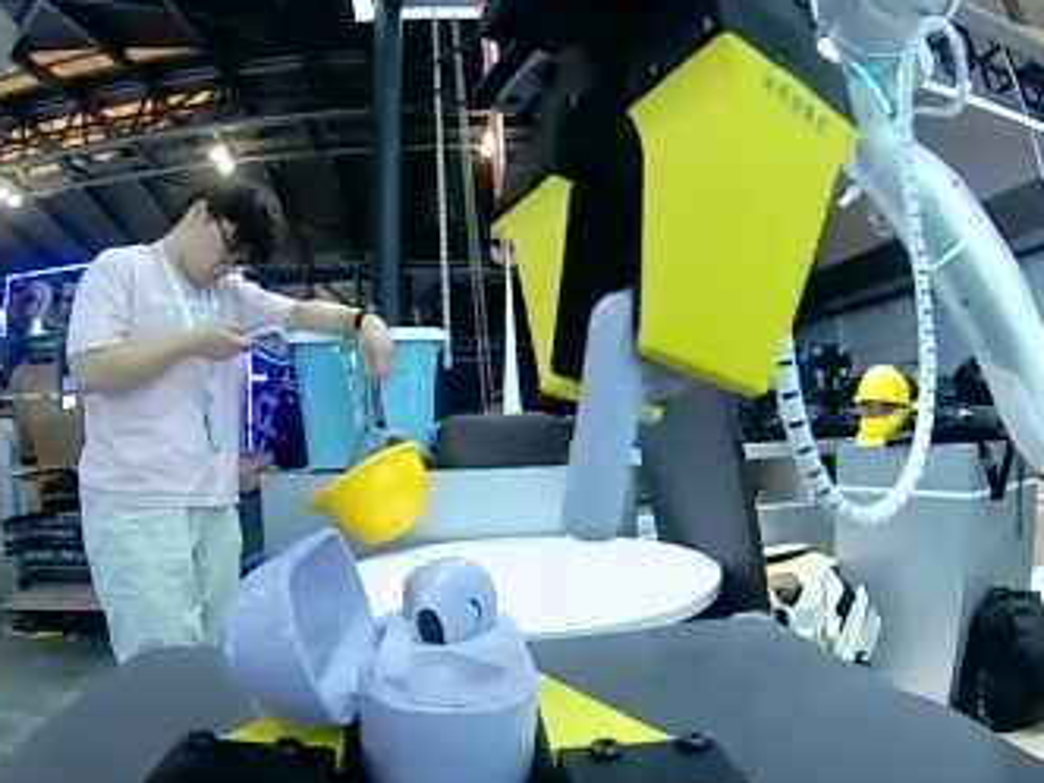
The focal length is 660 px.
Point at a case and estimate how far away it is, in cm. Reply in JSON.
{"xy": [444, 727], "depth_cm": 7.9}
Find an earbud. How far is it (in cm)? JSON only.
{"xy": [599, 426], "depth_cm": 7.8}
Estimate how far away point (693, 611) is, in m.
0.847
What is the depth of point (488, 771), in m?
0.081
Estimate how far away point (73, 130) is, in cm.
504.9
